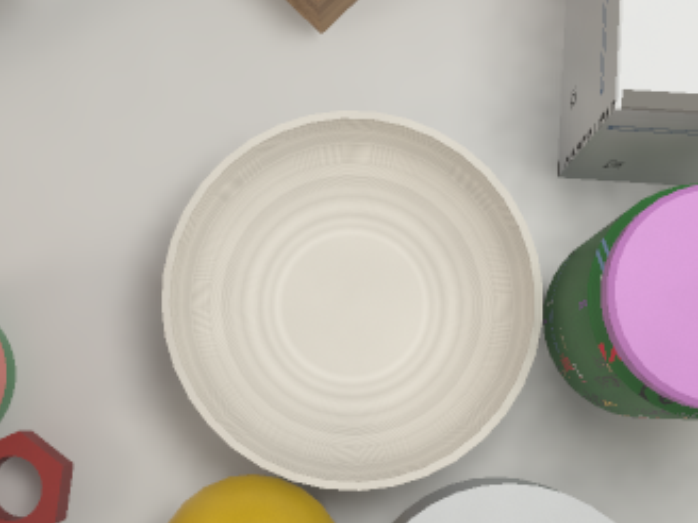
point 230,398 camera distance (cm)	51.2
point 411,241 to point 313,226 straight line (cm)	4.0
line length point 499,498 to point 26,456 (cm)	18.2
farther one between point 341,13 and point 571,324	point 341,13
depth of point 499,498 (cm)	48.5
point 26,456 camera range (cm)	51.5
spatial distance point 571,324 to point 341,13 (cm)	17.1
